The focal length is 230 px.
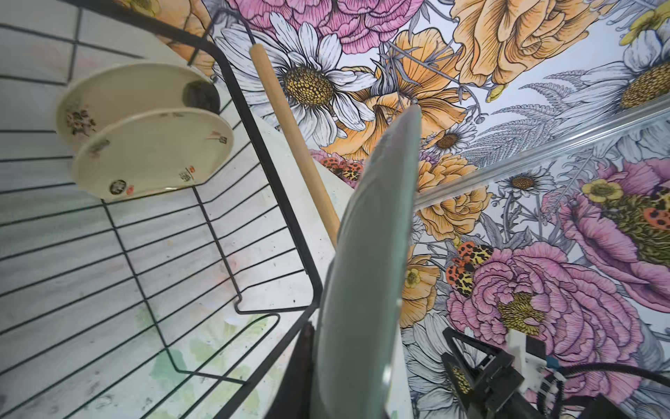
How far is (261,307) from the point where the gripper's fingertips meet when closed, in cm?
31.6

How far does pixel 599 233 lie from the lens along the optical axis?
0.552 meters

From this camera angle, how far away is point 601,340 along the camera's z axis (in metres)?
0.501

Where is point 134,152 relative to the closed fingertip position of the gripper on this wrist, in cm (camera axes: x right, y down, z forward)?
(-19.2, -9.7, 14.1)

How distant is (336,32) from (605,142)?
2.399ft

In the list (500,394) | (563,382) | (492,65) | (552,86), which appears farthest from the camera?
(552,86)

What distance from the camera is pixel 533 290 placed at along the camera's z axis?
595 mm

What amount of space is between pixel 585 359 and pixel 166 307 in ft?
2.644

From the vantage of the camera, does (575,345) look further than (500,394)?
Yes

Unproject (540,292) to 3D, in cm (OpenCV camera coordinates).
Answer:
(53.3, 21.0, 58.5)

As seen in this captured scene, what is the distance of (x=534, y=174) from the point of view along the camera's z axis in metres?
0.673

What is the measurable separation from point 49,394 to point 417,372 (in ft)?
2.551

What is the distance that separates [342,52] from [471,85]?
28.9 cm

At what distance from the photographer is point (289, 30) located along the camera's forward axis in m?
0.398

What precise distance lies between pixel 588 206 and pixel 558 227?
76mm

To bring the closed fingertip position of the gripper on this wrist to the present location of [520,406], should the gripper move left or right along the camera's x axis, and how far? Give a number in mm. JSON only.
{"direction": "right", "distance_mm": 261}

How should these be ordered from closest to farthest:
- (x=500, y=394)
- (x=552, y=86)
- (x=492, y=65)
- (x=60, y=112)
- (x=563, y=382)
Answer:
1. (x=60, y=112)
2. (x=500, y=394)
3. (x=563, y=382)
4. (x=492, y=65)
5. (x=552, y=86)

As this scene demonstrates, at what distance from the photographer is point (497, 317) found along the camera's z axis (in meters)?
0.622

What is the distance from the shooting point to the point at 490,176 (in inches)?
28.77

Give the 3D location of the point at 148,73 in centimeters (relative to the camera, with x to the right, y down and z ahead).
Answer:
(-16.3, -11.0, 21.5)

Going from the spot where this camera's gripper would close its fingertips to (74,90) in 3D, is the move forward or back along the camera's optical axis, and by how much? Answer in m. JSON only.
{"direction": "forward", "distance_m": 0.093}

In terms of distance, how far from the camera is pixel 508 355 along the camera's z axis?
32.6cm

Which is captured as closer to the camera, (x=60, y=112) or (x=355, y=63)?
(x=60, y=112)

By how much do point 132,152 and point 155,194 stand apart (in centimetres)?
9.0

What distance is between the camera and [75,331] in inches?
8.64

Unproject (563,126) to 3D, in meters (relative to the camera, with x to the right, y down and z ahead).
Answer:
(0.610, -0.182, 0.605)

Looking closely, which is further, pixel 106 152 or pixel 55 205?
pixel 55 205
